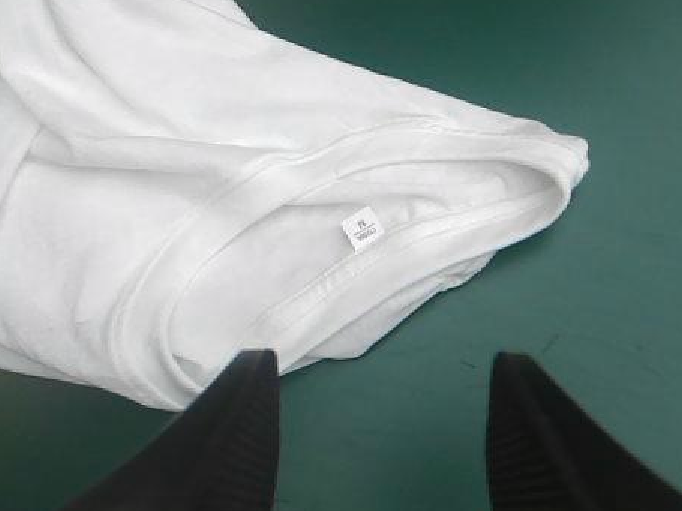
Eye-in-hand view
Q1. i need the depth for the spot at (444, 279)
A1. approximately 32.6 cm

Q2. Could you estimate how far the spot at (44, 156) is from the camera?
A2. approximately 37.2 cm

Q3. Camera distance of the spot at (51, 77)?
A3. approximately 37.5 cm

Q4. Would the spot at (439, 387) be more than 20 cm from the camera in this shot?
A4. yes

